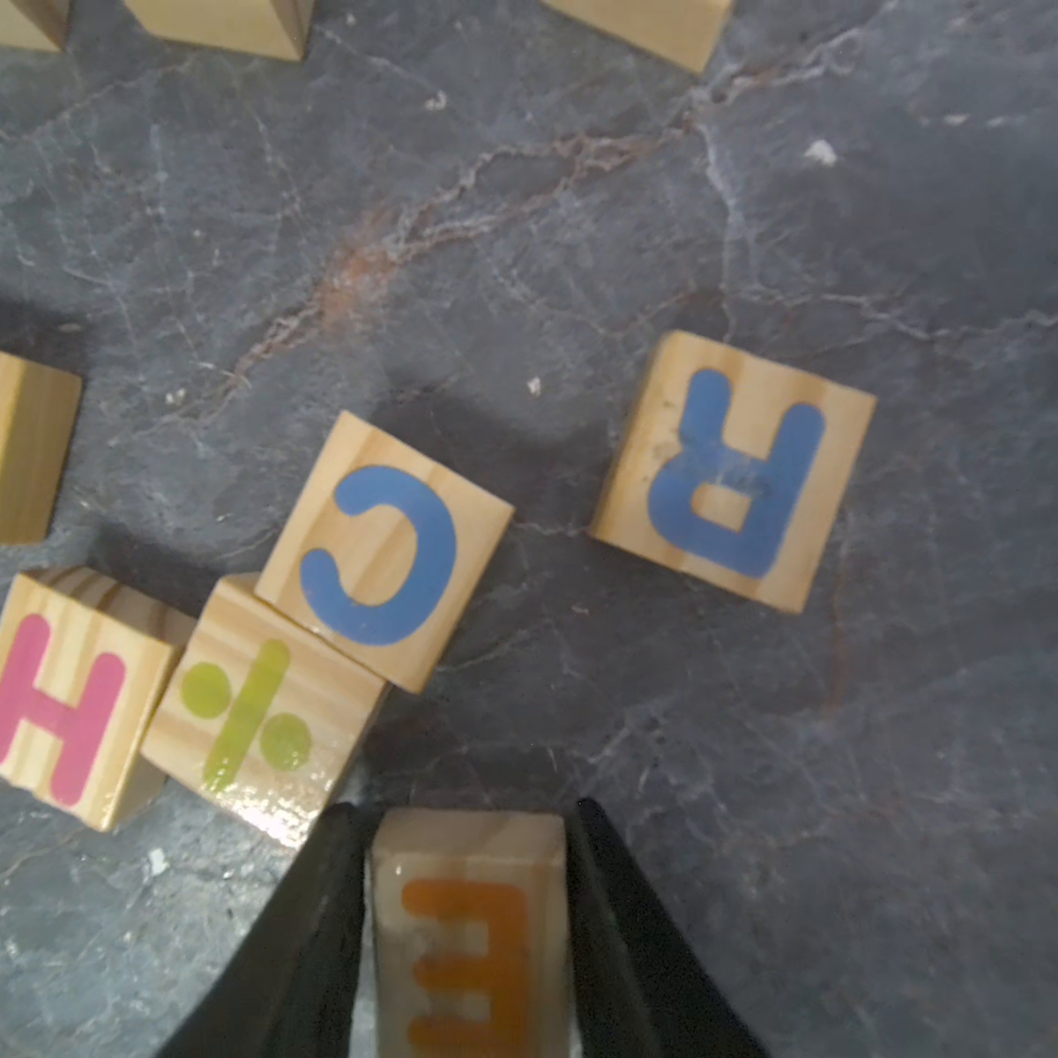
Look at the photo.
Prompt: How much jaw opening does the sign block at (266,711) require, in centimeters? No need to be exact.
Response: 3 centimeters

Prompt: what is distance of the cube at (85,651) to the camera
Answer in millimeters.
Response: 94 millimeters

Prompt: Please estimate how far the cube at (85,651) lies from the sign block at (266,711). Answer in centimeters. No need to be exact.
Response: 3 centimeters

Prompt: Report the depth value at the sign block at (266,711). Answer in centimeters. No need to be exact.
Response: 9 centimeters

